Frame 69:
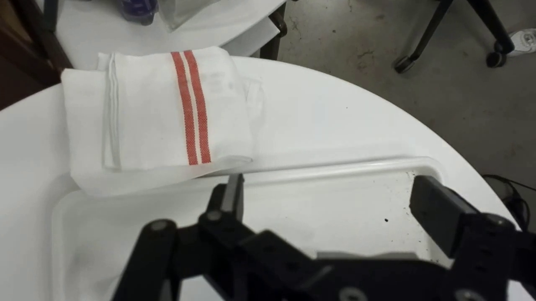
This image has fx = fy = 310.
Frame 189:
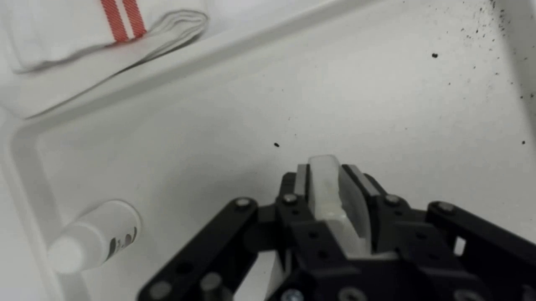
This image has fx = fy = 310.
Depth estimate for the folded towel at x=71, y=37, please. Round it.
approx. 0.23 metres

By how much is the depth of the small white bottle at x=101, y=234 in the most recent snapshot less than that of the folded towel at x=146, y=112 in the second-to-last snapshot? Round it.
0.09 metres

